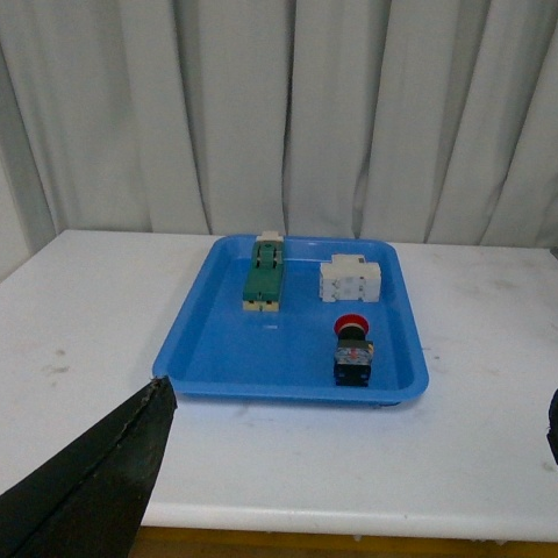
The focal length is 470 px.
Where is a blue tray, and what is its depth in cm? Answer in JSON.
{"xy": [223, 351], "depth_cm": 51.4}
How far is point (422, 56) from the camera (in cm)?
58.2
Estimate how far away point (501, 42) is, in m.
0.573
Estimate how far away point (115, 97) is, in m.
0.621
